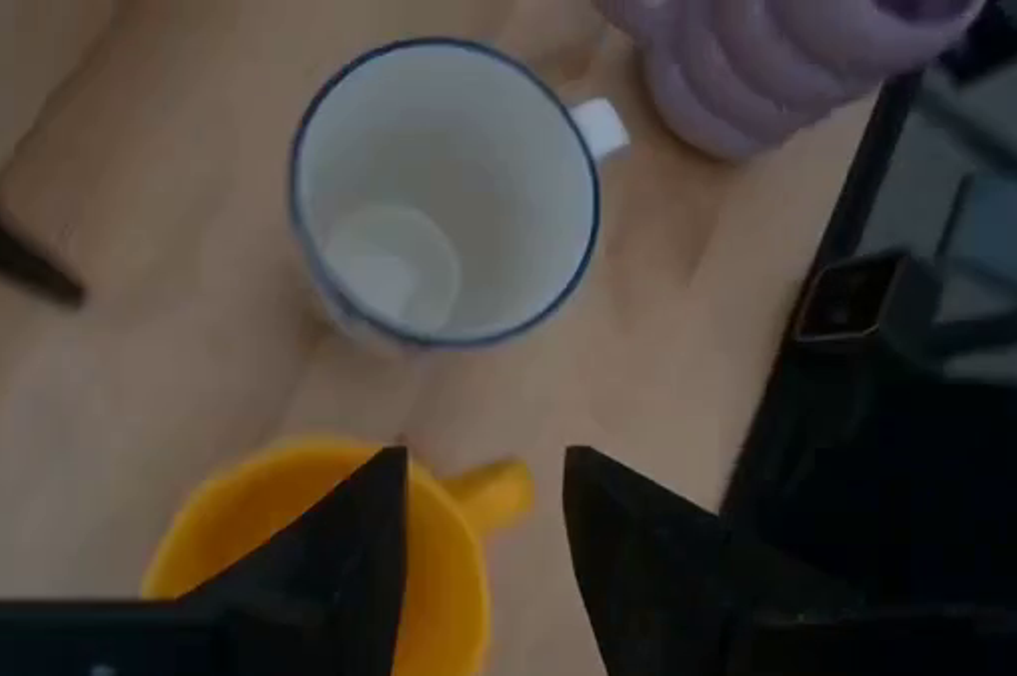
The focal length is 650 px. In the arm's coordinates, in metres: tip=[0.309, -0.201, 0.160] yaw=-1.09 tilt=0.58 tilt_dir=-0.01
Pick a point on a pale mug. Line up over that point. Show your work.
Pale mug: pixel (477, 139)
Where the gripper would land: (344, 472)
Offset right in the image ≈ 0.024 m
Offset up in the image ≈ 0.100 m
Image right, in the arm's axes = (cos(yaw), sin(yaw)) = (cos(-1.09), sin(-1.09)) = (0.462, -0.887)
Image up, in the arm's axes = (-sin(yaw), cos(yaw)) = (0.887, 0.462)
Move = offset right · image right + offset up · image up = 0.024 · (0.462, -0.887) + 0.100 · (0.887, 0.462) = (0.100, 0.025) m
Target = tip + move = (0.309, -0.201) + (0.100, 0.025) = (0.409, -0.176) m
Length of the move = √(0.100² + 0.025²) = 0.103 m
Lined up before the move (within 0.02 m)? 0.103 ≥ 0.02, so no
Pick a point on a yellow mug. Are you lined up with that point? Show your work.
Yellow mug: pixel (251, 499)
Where the gripper would land: (344, 472)
Offset right in the image ≈ -0.037 m
Offset up in the image ≈ -0.007 m
Image right, in the arm's axes = (cos(yaw), sin(yaw)) = (cos(-1.09), sin(-1.09)) = (0.462, -0.887)
Image up, in the arm's axes = (-sin(yaw), cos(yaw)) = (0.887, 0.462)
Move = offset right · image right + offset up · image up = -0.037 · (0.462, -0.887) + (-0.007) · (0.887, 0.462) = (-0.023, 0.030) m
Target = tip + move = (0.309, -0.201) + (-0.023, 0.030) = (0.286, -0.171) m
Length of the move = √((-0.023)² + 0.030²) = 0.038 m
Lined up (within 0.02 m)? 0.038 ≥ 0.02, so no
